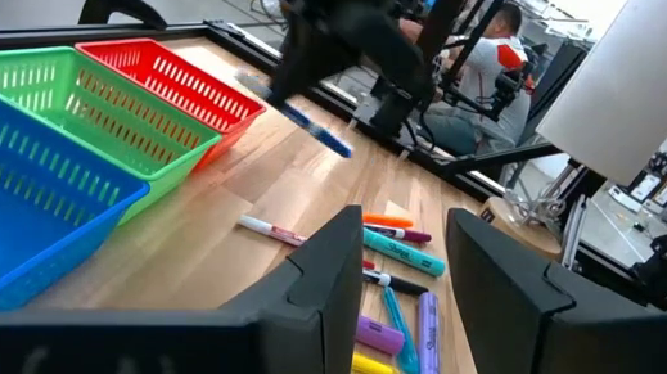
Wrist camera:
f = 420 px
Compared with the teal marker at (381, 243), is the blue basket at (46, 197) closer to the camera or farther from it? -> closer
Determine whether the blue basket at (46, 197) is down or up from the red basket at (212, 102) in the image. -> down
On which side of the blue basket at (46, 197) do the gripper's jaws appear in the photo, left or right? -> right
